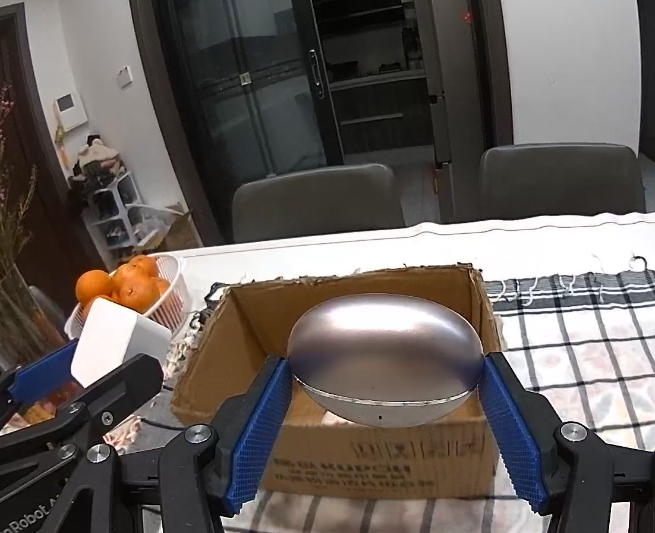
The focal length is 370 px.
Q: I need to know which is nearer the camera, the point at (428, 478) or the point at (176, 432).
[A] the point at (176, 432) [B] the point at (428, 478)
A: B
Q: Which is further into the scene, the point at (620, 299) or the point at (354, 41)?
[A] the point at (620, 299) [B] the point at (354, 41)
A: B
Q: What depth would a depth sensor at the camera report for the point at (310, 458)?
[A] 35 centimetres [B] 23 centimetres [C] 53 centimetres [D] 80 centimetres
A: B
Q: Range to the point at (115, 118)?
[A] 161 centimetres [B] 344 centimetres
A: A
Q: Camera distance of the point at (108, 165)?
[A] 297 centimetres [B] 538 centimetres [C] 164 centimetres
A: C
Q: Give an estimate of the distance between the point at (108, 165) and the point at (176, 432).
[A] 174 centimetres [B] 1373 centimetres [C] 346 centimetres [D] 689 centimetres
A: A
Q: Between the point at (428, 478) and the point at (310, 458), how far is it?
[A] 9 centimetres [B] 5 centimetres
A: A
